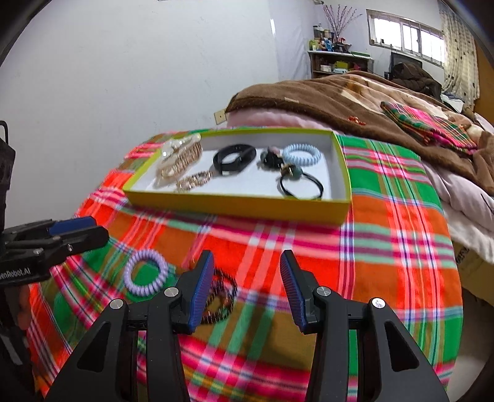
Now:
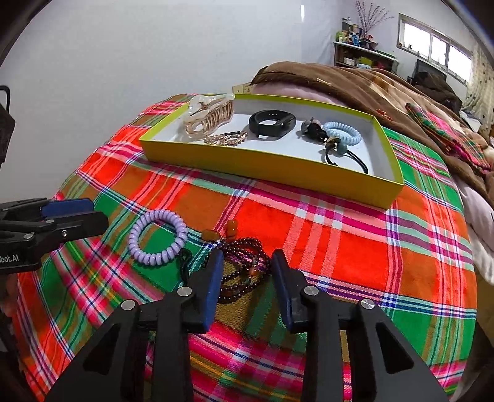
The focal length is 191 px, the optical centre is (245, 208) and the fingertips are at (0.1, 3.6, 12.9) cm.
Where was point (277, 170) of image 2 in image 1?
[231, 207]
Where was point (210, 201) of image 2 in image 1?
[181, 240]
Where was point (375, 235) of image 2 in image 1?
[327, 253]
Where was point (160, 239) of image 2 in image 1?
[146, 274]
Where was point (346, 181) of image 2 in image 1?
[294, 208]
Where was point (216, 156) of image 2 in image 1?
[183, 200]
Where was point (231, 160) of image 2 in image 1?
[195, 202]
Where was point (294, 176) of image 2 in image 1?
[247, 210]
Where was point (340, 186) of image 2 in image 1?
[290, 212]
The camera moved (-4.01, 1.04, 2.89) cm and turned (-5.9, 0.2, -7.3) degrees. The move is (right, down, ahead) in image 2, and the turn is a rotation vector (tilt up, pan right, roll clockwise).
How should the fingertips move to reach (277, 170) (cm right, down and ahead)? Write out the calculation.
Same point in image 1: (231, 207)
Lens distortion: small
With the camera's turn undone = (231, 207) rotated by (5.9, -0.2, 7.3) degrees = (232, 185)
Shift in x = 232 − 277 = -45 px
Pixels from centre = 232 − 245 = -13 px
Depth = (focal length × move right − pixels from centre × move ahead) ÷ shift = (191 × (-4.01) − (-13) × 2.89) ÷ (-45) = (-765.91 − (-37.57)) ÷ (-45) = -728.34 ÷ (-45) = 16.2 cm
Right of the camera = (x − centre x) × depth ÷ focal length = (277 − 245) × 16.2 ÷ 191 = 2.7 cm
Down from the camera = (y − centre y) × depth ÷ focal length = (170 − 208) × 16.2 ÷ 191 = -3.2 cm
From the fingertips = (right, down, depth) − fingertips = (2.7, -3.2, 16.2) − (0.1, 3.6, 12.9) = (2.6, -6.8, 3.3) cm
Between the fingers? no
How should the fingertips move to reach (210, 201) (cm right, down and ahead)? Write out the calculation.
Same point in image 1: (181, 240)
Lens distortion: too large to triangulate
Depth by eye ≈ 16.3 cm
Right of the camera = (x − centre x) × depth ÷ focal length = (210 − 245) × 16.3 ÷ 191 = -3.0 cm
Down from the camera = (y − centre y) × depth ÷ focal length = (201 − 208) × 16.3 ÷ 191 = -0.6 cm
From the fingertips = (right, down, depth) − fingertips = (-3.0, -0.6, 16.3) − (0.1, 3.6, 12.9) = (-3.1, -4.2, 3.4) cm
Between the fingers? no
